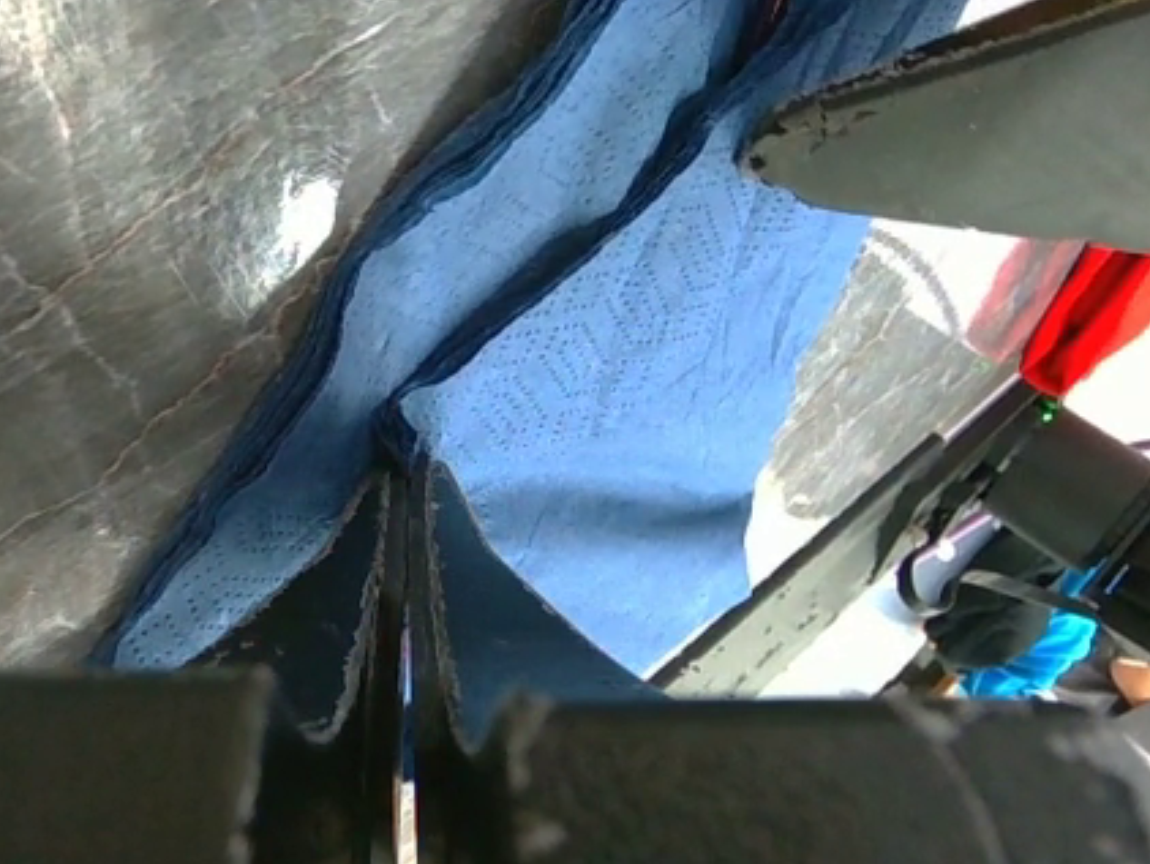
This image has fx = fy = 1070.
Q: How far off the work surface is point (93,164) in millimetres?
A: It's 0 millimetres up.
